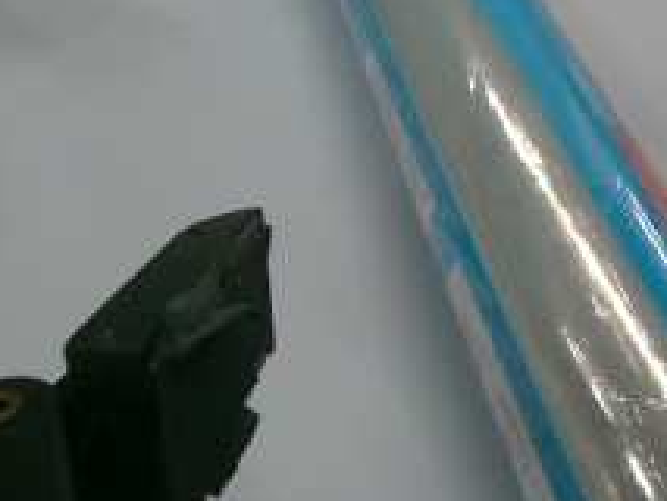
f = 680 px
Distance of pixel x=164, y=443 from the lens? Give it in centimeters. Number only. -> 7.3
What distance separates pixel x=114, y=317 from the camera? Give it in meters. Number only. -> 0.076
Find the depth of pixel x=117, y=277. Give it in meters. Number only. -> 0.230
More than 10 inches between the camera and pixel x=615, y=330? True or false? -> false
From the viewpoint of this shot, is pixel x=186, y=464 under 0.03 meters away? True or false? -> false
